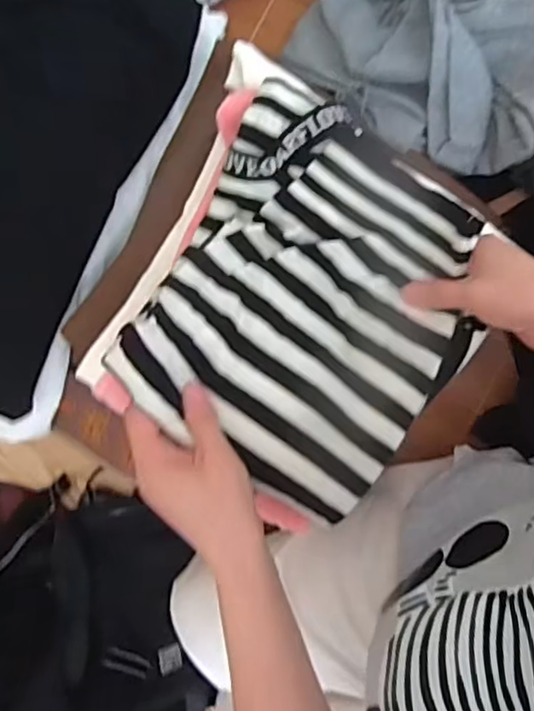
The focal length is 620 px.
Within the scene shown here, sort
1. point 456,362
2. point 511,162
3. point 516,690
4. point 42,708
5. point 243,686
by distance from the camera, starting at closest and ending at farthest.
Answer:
point 516,690
point 243,686
point 456,362
point 511,162
point 42,708

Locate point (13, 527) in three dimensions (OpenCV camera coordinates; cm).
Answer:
(-44.0, 29.2, 122.0)

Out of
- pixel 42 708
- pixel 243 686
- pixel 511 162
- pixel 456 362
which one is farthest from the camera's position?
pixel 42 708

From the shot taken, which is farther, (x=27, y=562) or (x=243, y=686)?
(x=27, y=562)

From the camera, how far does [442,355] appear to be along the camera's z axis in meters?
0.454

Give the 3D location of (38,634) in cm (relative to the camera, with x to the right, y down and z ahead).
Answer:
(-33.0, 40.4, 104.2)

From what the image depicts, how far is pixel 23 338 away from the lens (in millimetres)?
654

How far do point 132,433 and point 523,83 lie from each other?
0.437m

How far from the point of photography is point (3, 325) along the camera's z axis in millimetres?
661

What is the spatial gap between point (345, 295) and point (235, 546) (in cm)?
19.2

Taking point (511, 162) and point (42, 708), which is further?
point (42, 708)

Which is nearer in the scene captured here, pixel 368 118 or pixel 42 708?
pixel 368 118

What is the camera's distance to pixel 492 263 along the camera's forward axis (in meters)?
0.416

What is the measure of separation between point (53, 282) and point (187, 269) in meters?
0.201

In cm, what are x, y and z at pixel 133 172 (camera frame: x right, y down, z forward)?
(-13.3, -18.6, 62.3)

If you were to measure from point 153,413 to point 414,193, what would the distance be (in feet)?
0.826

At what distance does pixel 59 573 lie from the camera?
1070mm

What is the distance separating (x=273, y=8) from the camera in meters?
0.615

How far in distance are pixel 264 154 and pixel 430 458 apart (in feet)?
1.119

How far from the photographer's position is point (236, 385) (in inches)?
18.74

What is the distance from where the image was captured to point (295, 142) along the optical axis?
18.86 inches

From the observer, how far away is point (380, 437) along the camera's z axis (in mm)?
472

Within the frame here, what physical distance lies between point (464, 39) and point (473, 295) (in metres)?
0.252
